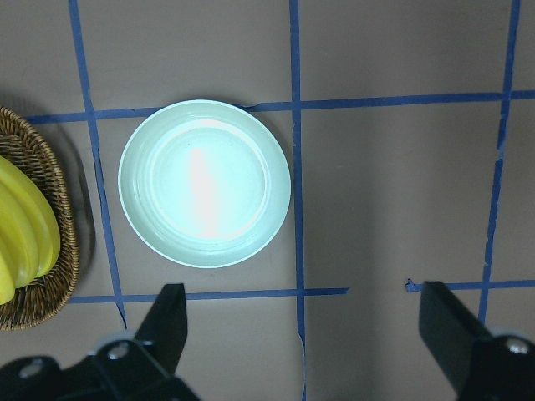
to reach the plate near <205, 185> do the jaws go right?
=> no
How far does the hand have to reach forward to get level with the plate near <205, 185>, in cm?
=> About 30.9 cm along the axis.
